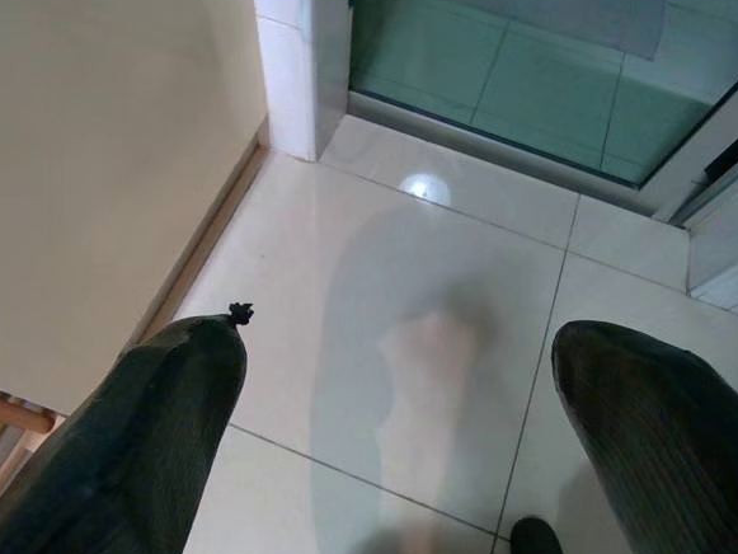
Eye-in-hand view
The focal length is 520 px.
* **the pale floor tiles at (432, 273) camera range:** 83 cm
* **farther from viewpoint pixel (700, 464) vs pixel (370, 24):** Pixel (370, 24)
* **distance from camera to pixel (135, 328):** 67 cm
* **lens-to-pixel (262, 285) distance:** 79 cm
* **camera-to-pixel (595, 46) distance:** 83 cm
